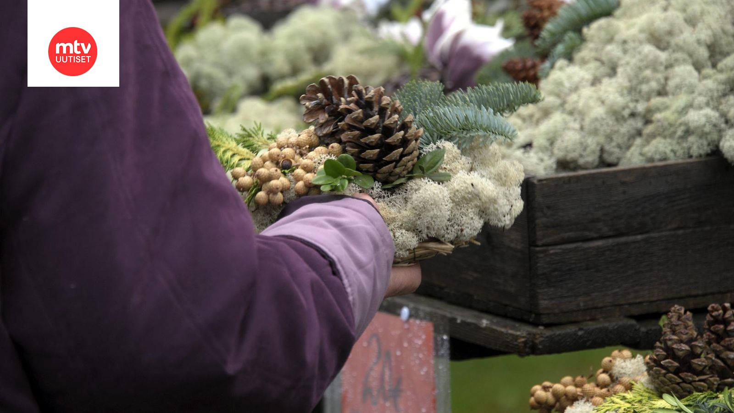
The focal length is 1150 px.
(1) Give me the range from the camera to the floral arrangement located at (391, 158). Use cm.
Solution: 100.1 cm
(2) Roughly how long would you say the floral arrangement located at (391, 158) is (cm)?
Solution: 27.0 cm
